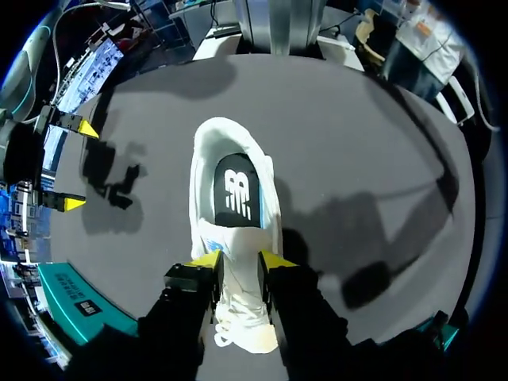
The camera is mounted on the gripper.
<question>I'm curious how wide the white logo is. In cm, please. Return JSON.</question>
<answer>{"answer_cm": 2.4}</answer>
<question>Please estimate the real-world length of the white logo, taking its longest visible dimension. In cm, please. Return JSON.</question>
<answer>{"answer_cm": 4.8}</answer>
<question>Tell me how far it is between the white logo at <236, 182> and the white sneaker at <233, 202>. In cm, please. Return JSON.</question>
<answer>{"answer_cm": 2.3}</answer>
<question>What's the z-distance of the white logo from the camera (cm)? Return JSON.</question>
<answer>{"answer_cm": 19.6}</answer>
